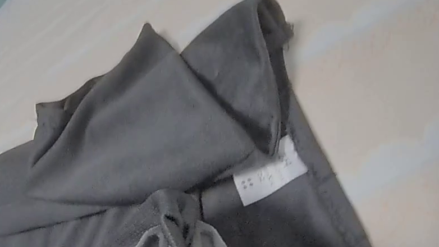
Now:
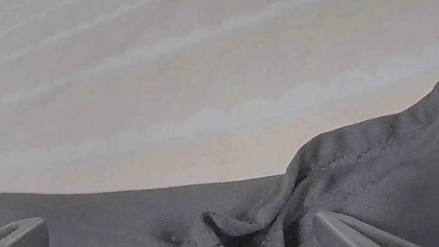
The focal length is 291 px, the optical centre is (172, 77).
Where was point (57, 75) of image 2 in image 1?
[28, 83]
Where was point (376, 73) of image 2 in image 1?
[175, 34]
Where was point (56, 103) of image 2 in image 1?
[25, 100]
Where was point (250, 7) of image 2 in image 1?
[127, 12]
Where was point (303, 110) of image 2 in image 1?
hidden
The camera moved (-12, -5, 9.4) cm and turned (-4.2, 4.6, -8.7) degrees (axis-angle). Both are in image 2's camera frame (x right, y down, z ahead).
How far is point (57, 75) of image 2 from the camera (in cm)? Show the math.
Match in image 1: (28, 83)
Lens distortion: too large to triangulate
Depth ≈ 27.5 cm
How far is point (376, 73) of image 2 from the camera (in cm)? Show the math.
Match in image 1: (175, 34)
Lens distortion: too large to triangulate
Depth ≈ 13.7 cm
